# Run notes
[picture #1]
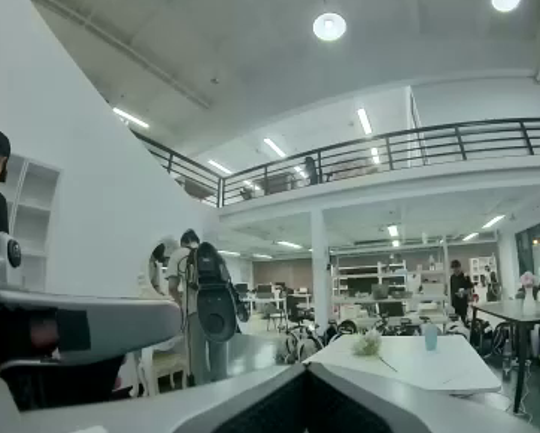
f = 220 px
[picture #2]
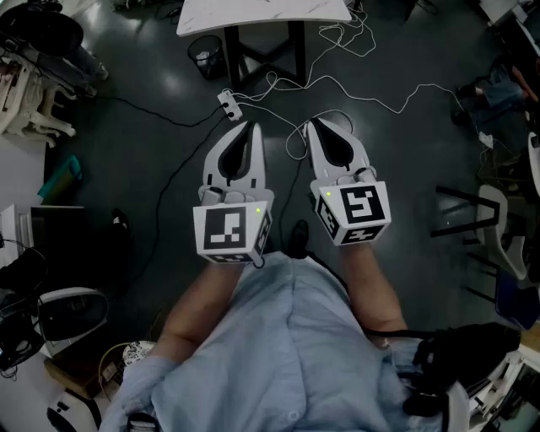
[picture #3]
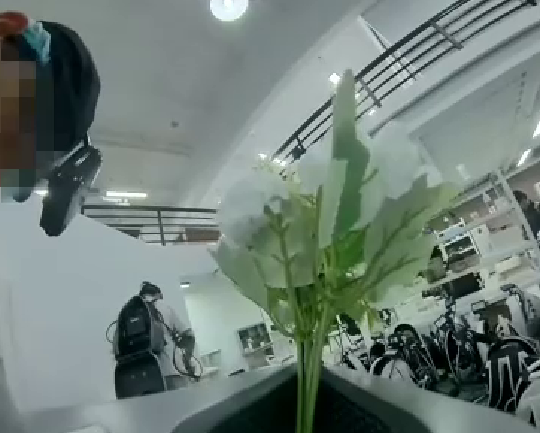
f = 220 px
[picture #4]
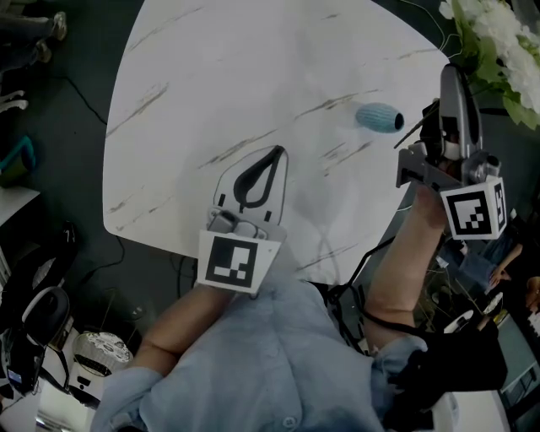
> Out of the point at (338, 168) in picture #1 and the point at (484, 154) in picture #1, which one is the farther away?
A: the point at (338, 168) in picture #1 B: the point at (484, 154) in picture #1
A: the point at (338, 168) in picture #1
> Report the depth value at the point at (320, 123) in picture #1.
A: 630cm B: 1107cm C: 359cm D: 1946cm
A: 630cm
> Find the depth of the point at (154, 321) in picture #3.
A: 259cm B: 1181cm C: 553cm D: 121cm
D: 121cm
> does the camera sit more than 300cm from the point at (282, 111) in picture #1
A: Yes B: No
A: Yes
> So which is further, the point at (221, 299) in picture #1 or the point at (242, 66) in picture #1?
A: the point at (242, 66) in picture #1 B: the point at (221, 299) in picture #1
A: the point at (242, 66) in picture #1
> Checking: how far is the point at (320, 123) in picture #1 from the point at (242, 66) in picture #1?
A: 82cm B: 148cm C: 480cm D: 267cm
D: 267cm
